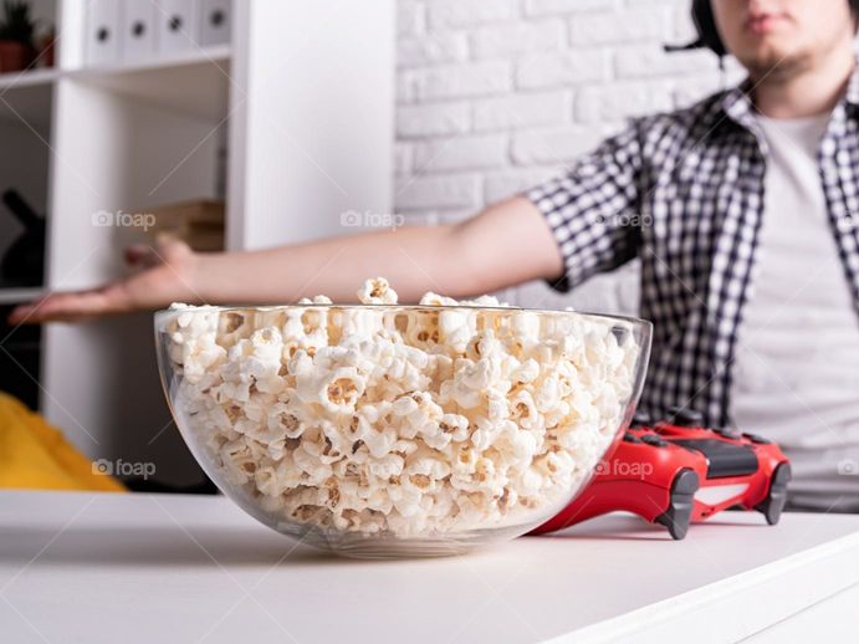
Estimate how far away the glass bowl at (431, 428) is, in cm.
48.0
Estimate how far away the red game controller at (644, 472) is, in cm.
63.9
